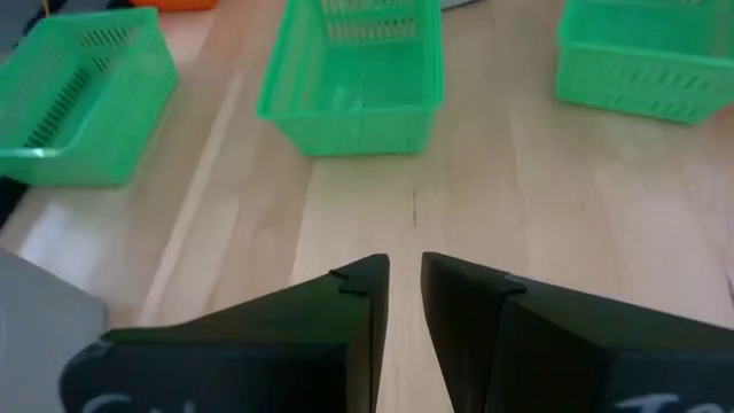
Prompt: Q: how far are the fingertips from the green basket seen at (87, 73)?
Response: approx 40.8 centimetres

